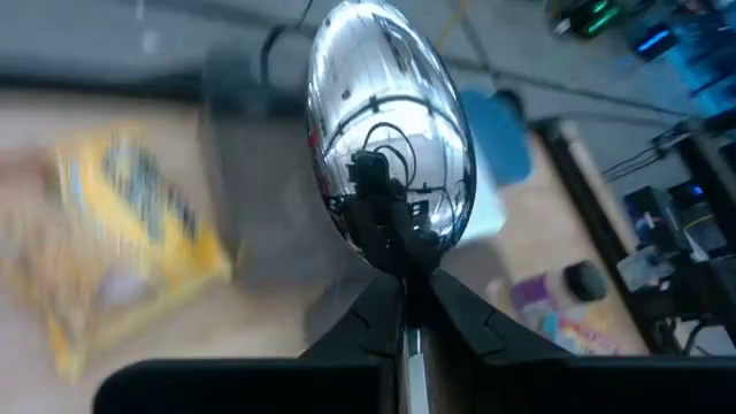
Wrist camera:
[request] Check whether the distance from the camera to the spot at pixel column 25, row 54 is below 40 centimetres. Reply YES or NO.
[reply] YES
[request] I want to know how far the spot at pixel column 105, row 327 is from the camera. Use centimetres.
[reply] 21.6 centimetres
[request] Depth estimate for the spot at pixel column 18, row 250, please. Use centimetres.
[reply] 20.2 centimetres
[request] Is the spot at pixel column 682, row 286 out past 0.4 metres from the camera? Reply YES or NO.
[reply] YES
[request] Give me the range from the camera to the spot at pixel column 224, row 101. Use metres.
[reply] 0.342 metres
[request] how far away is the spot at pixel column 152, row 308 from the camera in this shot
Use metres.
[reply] 0.239 metres
